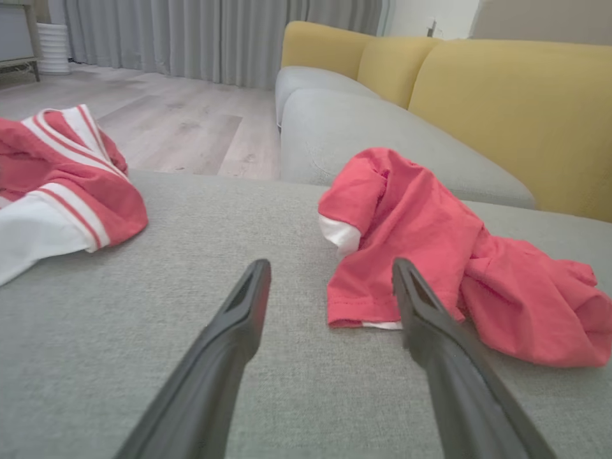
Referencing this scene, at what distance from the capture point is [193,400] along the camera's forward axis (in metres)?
0.06

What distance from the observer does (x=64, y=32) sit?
99.66 inches

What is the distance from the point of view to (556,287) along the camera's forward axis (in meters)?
0.20

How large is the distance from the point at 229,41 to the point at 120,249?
3599 mm

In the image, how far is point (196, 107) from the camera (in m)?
2.31

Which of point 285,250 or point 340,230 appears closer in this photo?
point 340,230

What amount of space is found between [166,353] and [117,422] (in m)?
0.04

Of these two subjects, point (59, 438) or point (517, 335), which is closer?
point (59, 438)

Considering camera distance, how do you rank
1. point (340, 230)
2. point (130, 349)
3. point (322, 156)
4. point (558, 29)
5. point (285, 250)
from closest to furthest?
point (130, 349) → point (340, 230) → point (285, 250) → point (322, 156) → point (558, 29)

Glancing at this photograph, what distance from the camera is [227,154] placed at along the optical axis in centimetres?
156.1

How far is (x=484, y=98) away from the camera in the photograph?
0.97 m

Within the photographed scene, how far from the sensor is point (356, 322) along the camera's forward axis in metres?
0.20

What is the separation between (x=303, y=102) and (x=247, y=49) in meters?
2.58

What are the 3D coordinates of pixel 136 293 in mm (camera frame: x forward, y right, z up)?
(210, -111, -42)

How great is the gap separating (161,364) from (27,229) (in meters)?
0.13

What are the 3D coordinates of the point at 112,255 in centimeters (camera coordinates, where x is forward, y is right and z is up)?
(24.0, -14.4, -2.0)

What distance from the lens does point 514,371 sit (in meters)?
0.19

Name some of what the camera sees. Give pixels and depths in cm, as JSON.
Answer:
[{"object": "striped jersey", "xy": [29, 172], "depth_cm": 26.7}]
